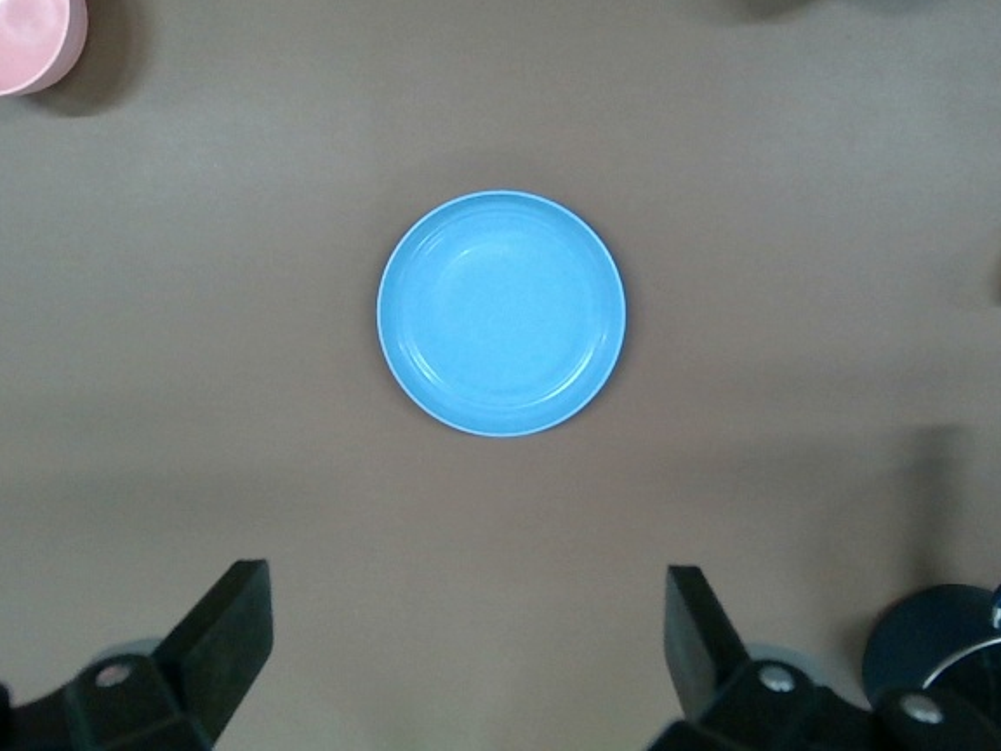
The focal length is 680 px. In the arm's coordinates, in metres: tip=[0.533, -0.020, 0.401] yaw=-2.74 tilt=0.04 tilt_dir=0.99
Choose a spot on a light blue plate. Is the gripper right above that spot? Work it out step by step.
Light blue plate: at (501, 320)
Where the gripper would land: (517, 342)
Gap right in the image ~ -0.013 m
Gap up in the image ~ 0.018 m
Image right, in the arm's axes = (cos(yaw), sin(yaw)) = (cos(-2.74), sin(-2.74)) = (-0.920, -0.391)
Image up, in the arm's axes = (-sin(yaw), cos(yaw)) = (0.391, -0.920)
Move = gap right * image right + gap up * image up = -0.013 * (-0.920, -0.391) + 0.018 * (0.391, -0.920) = (0.019, -0.011) m
Target = tip + move = (0.533, -0.020) + (0.019, -0.011) = (0.552, -0.031) m
Length of the move = sqrt(0.019**2 + (-0.011)**2) = 0.022 m
Lined up (within 0.02 m)? 0.022 >= 0.02, so no
